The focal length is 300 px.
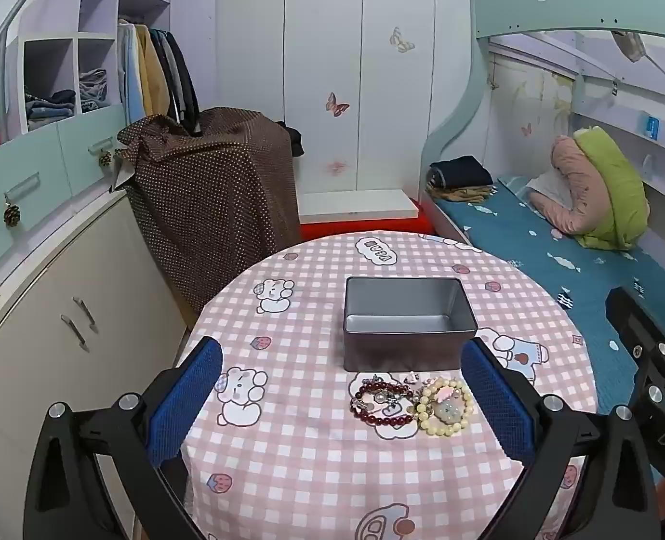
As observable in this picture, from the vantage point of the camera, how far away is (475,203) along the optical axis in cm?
137.5

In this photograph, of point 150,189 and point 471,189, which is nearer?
point 150,189

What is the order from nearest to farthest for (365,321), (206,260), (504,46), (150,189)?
(365,321), (150,189), (206,260), (504,46)

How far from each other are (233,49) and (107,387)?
5.047 feet

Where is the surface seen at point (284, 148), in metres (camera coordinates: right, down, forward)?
(-0.189, -0.465, 1.062)

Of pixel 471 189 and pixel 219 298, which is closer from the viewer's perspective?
pixel 219 298

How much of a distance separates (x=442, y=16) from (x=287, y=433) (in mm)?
1819

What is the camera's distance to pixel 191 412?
3.12 inches

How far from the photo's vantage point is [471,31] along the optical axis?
3.573 feet

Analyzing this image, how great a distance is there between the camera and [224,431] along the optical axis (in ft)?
0.85

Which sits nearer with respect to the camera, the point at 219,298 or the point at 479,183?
the point at 219,298

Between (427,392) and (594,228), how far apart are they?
1.37 m

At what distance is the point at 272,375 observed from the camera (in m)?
0.32

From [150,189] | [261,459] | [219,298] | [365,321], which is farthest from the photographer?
[150,189]

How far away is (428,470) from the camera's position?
22.1 cm

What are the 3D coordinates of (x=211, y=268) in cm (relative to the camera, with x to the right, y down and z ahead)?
(-41.9, -0.4, 97.0)

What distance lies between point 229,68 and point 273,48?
9.70 inches

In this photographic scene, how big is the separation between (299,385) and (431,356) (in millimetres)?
149

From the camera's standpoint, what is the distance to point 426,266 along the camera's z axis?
0.49 metres

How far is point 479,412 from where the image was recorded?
0.27m

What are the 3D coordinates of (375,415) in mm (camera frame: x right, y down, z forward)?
(43, 152, 278)

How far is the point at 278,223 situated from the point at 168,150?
1.481 ft

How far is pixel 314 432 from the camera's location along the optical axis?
264mm
